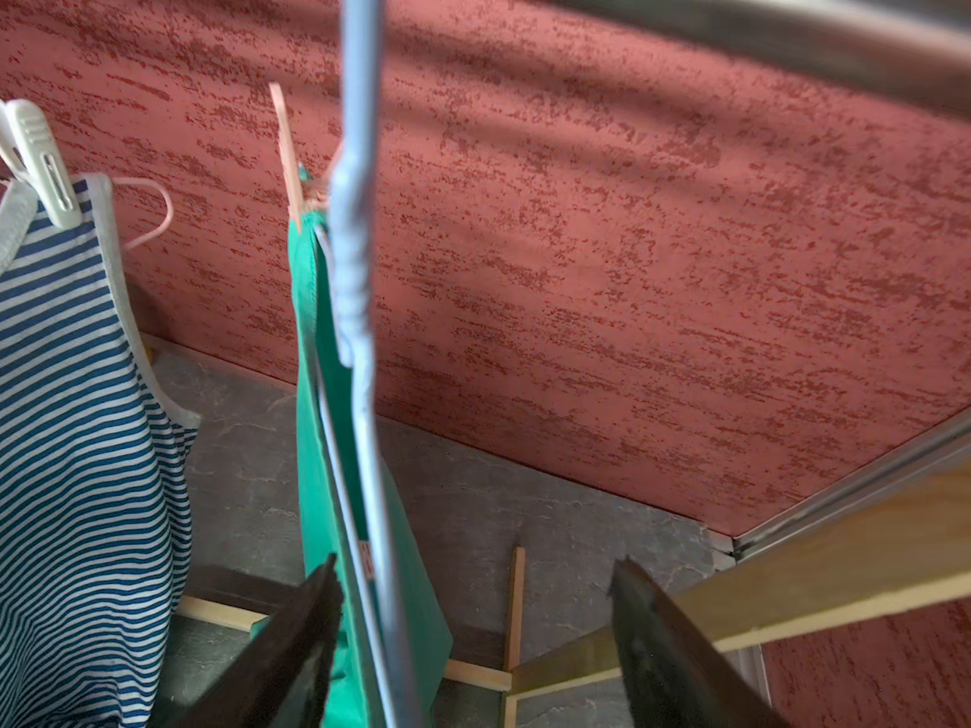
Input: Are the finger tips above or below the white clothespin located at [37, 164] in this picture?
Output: The finger tips appear below the white clothespin located at [37, 164] in the picture.
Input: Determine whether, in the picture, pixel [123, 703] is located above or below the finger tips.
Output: In the picture, pixel [123, 703] is below the finger tips.
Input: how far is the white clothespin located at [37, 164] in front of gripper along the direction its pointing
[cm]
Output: It's 15 centimeters.
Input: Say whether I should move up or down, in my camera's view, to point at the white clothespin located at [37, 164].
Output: Up in the wrist-cam view.
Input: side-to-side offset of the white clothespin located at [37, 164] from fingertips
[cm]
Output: Something like 21 centimeters to the left.
